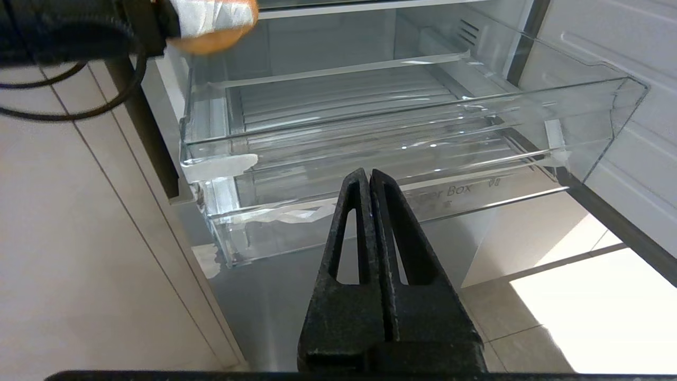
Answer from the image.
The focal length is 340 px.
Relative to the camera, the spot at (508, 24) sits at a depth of 18.2 in.
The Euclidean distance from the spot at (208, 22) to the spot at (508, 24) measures 16.3 in.
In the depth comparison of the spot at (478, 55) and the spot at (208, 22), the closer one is the spot at (208, 22).
